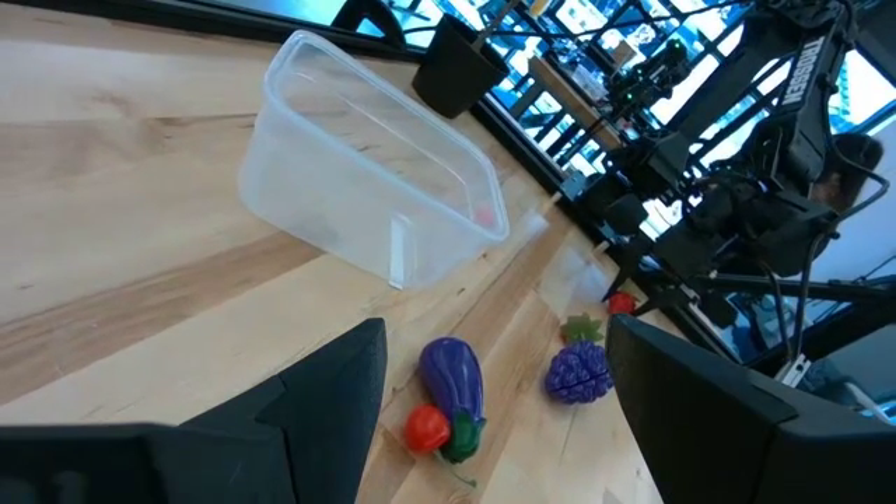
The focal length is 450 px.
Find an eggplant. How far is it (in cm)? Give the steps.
Location: (450, 363)
Opposite edges: (441, 337), (471, 454)
Apparent size = sqrt((471 - 441)^2 + (454 - 337)^2) = 121 px
Physical size: about 7.1 cm
Distance from the camera = focal length * physical size / apparent size = 450 * 7.1 / 121 = 26.4 cm
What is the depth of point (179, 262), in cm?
23.1
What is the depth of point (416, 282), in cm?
32.7
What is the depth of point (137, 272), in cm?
21.3
